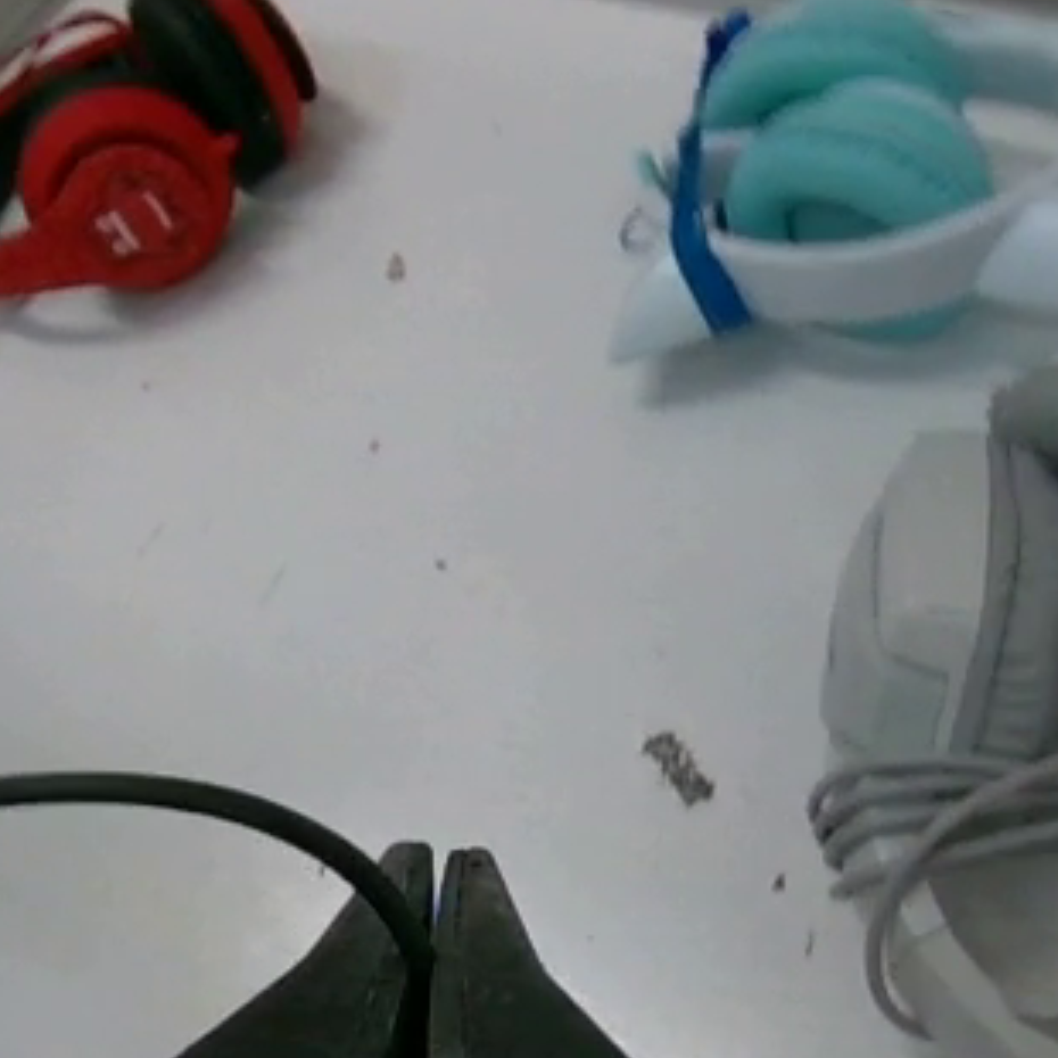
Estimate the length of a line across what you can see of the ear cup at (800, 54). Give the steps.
Real size: about 7.3 cm
Endpoints: (722, 63), (942, 38)
Size in pixels = sqrt((942 - 722)^2 + (63 - 38)^2) = 221 px
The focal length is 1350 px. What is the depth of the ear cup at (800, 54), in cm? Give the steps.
Distance = focal length * real size / size in pixels = 1350 * 7.3 / 221 = 44.6 cm
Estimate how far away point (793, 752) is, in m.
0.411
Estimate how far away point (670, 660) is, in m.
0.438
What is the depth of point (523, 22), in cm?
61.3
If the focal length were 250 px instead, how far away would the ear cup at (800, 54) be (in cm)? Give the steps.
Distance = focal length * real size / size in pixels = 250 * 7.3 / 221 = 8.3 cm
